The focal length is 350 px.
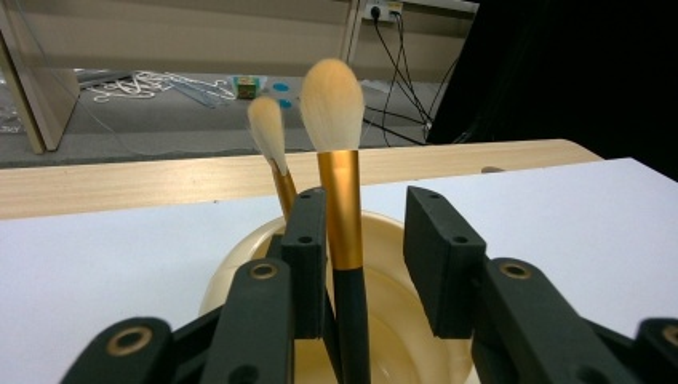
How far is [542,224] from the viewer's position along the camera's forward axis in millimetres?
344

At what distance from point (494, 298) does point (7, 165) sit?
1.727 metres

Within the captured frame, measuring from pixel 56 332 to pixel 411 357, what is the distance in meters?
0.186

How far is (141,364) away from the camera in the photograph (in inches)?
1.95

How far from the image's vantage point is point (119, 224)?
0.820 ft

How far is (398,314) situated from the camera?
0.552 ft

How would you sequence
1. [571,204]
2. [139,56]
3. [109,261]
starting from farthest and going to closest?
[139,56]
[571,204]
[109,261]

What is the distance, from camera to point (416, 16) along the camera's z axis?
1.537 metres

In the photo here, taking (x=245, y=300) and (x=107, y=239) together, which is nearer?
(x=245, y=300)

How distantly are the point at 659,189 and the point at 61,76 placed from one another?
1.962 metres

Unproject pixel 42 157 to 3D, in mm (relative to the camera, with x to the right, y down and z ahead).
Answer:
(-1130, -132, 1311)

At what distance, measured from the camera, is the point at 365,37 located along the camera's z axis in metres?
1.521

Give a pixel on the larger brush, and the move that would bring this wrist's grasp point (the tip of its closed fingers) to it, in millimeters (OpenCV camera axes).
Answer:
(342, 199), offset (-8, -5, 3)

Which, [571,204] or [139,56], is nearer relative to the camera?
[571,204]

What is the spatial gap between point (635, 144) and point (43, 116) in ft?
6.305

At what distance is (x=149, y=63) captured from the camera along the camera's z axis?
129.8 cm

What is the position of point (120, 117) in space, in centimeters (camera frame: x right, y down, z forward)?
(-102.4, -35.1, 161.8)

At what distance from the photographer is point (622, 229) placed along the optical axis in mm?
362
